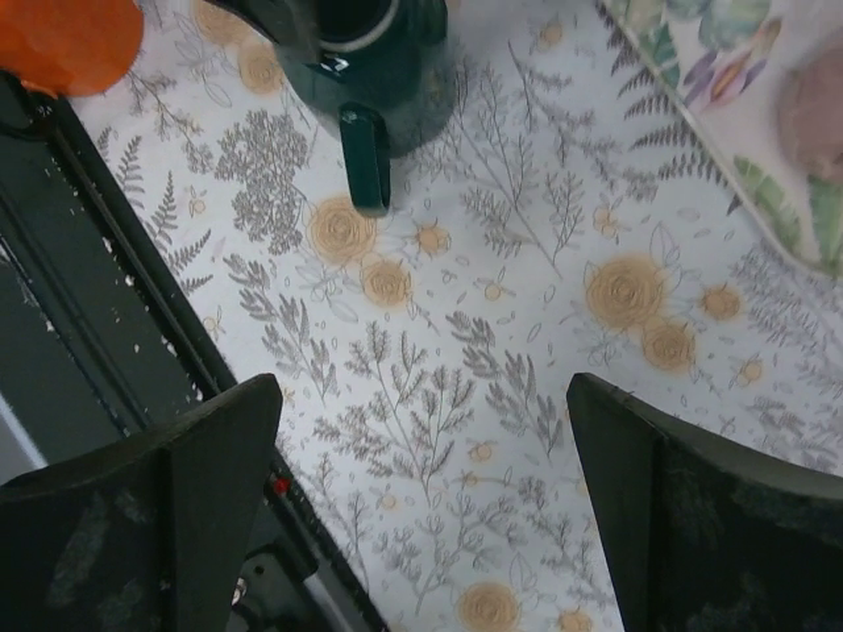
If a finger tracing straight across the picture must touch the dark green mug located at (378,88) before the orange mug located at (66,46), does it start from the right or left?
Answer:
right
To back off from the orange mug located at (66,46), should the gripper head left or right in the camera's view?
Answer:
right
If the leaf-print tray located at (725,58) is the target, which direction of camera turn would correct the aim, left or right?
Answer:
right
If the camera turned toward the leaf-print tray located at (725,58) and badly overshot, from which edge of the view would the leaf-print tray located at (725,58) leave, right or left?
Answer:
left
